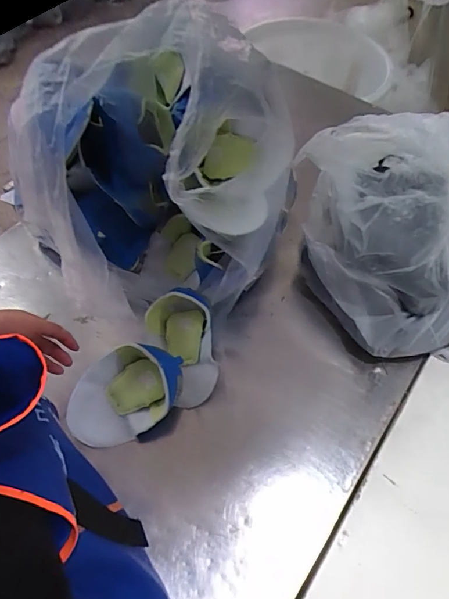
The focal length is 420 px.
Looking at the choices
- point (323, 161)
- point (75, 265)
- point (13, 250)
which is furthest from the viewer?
point (13, 250)

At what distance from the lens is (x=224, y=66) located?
576mm

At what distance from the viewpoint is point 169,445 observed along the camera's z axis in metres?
0.659

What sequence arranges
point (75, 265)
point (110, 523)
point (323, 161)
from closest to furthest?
point (110, 523), point (75, 265), point (323, 161)

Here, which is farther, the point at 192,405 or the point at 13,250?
the point at 13,250

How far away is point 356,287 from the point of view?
2.274ft

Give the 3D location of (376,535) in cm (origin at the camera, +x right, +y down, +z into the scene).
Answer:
(21.3, 33.2, 59.4)

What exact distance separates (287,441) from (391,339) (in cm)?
23.3

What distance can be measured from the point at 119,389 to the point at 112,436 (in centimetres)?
7.2

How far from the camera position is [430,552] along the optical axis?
589mm

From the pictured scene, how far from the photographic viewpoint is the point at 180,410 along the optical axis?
68.6 centimetres

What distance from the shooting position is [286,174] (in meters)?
0.651

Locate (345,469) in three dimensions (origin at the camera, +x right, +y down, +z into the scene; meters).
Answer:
(0.182, 0.255, 0.636)

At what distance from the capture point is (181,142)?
0.570m

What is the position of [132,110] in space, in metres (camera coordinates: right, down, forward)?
(-0.139, -0.287, 0.641)

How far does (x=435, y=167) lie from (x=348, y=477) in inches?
19.68

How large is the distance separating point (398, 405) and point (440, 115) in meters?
0.477

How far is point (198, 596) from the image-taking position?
0.551 metres

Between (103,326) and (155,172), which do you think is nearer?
(155,172)

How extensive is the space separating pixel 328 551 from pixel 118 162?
657 millimetres

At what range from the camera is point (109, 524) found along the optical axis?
43.6 centimetres

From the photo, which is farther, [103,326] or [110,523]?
[103,326]

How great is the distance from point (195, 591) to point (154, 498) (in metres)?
0.128
